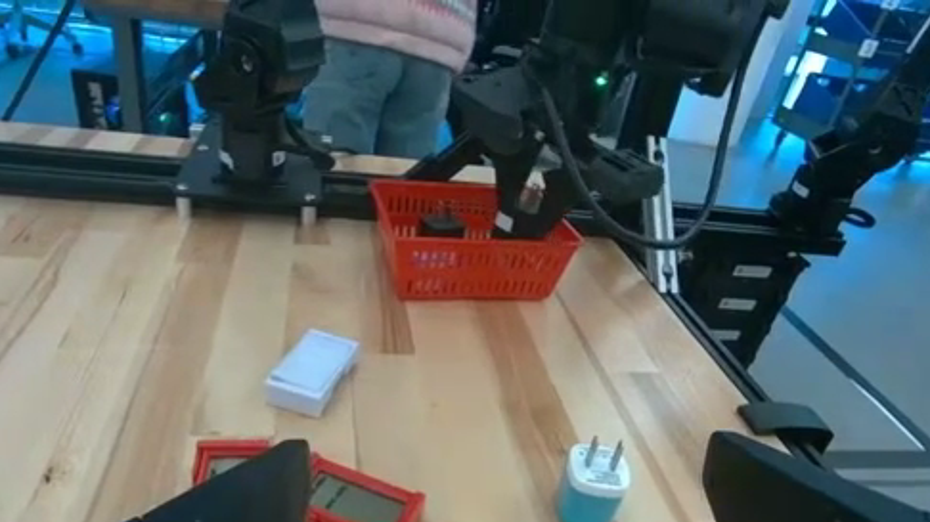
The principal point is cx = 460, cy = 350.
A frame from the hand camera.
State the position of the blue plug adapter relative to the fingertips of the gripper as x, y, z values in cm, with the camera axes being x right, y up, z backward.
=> (5.5, -4.8, -18.9)
